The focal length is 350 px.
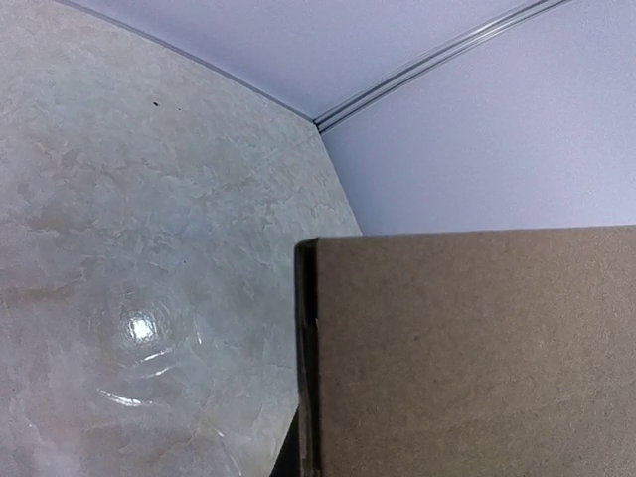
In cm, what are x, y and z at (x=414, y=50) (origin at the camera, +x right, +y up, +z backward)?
(20.6, 40.7, -66.2)

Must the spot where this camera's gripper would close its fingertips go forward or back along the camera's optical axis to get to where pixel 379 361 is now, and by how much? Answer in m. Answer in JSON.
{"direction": "back", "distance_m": 0.045}

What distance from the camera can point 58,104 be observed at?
0.752 ft

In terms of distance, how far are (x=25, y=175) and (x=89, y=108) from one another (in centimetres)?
10.3

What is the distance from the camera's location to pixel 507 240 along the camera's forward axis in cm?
5.4

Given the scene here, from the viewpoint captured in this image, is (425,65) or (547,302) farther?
(425,65)

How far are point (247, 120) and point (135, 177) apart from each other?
0.855 ft

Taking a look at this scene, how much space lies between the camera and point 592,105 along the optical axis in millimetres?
538

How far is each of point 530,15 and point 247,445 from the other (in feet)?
3.038

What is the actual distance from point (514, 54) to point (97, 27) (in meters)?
0.776

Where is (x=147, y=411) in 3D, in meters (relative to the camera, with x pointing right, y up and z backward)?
(-0.119, -0.120, -0.204)

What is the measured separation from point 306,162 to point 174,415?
0.497 meters

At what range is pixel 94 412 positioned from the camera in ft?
0.562

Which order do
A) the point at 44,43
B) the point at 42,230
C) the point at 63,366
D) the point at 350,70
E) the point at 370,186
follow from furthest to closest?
1. the point at 370,186
2. the point at 350,70
3. the point at 44,43
4. the point at 42,230
5. the point at 63,366

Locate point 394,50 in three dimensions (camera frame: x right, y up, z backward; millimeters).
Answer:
(155, 391, -644)

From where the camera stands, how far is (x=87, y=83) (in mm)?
265

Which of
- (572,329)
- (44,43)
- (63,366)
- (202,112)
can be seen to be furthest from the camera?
(202,112)

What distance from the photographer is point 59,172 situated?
21.5 cm

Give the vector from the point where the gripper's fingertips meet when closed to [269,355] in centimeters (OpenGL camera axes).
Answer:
(-5.1, -6.6, -24.3)

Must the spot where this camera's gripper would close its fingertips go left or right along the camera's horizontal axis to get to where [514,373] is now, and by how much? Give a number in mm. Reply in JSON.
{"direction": "right", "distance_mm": 31}

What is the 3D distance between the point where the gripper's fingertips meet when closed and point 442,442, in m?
0.054

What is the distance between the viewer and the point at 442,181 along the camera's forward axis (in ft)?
2.308

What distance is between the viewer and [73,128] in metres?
0.238

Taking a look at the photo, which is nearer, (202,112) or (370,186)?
(202,112)

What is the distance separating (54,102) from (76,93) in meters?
0.029

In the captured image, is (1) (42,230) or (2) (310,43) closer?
(1) (42,230)

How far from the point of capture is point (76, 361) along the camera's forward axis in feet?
0.582
